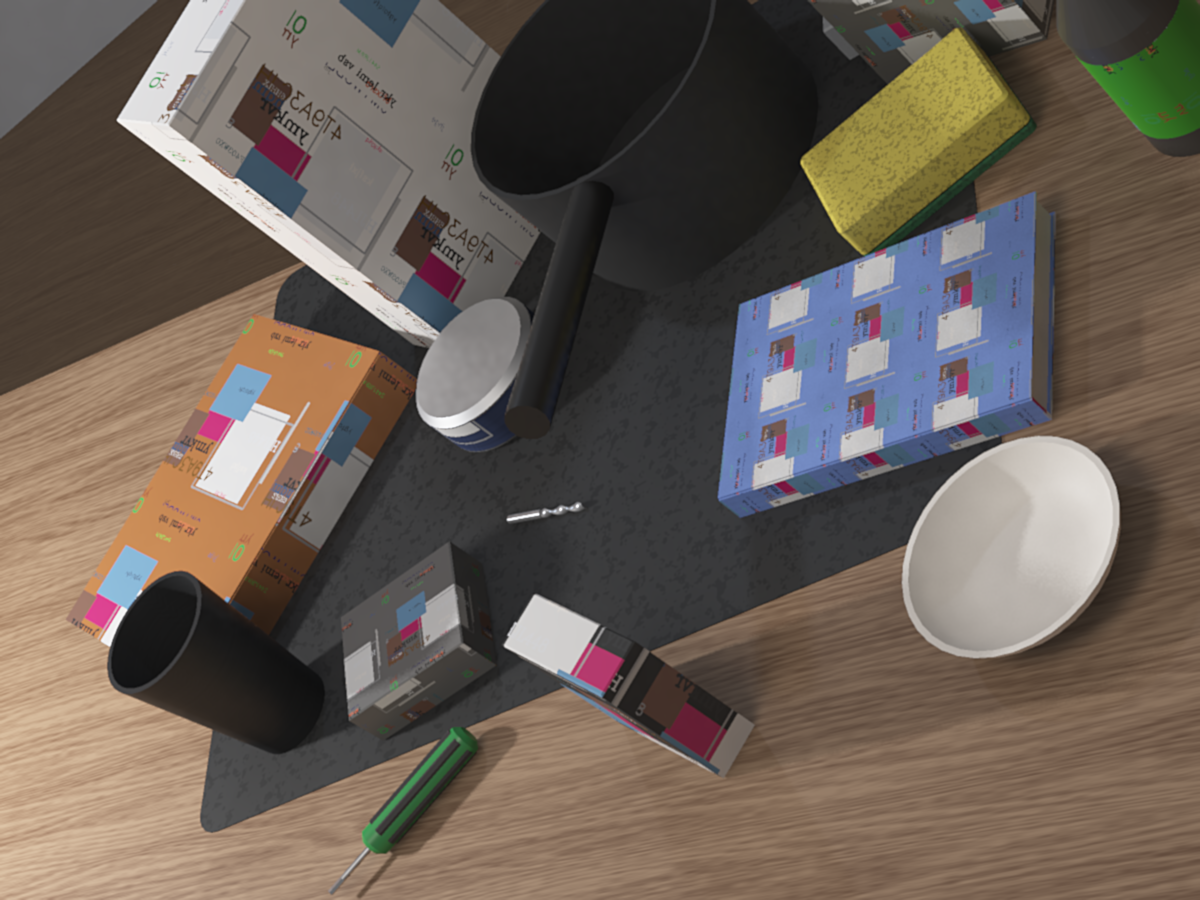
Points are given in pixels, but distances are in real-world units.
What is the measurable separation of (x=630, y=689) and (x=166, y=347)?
2.277ft

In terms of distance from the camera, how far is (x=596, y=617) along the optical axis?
3.740ft

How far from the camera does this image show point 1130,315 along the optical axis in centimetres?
100.9

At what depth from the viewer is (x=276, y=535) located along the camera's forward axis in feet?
4.299

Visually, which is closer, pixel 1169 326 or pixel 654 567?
pixel 1169 326

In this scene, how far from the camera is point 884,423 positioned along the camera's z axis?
1048mm

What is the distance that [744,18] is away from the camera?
46.98 inches

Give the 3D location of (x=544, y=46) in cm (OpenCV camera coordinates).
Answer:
(-3.2, -22.9, 129.5)

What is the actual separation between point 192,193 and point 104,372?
6.159 feet

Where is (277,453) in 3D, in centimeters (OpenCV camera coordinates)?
(-19.0, 0.2, 134.6)

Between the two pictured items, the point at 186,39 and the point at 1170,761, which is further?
the point at 186,39

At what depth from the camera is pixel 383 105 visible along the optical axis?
1.264 metres

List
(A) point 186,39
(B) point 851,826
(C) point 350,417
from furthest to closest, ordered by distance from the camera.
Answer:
(C) point 350,417, (A) point 186,39, (B) point 851,826

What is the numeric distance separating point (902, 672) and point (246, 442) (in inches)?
20.70

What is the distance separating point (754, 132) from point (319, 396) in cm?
32.2

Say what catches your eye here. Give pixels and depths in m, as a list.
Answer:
- box (628, 684): 0.983 m

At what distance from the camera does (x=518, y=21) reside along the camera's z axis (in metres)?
3.070

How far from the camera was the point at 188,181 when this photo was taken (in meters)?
3.478
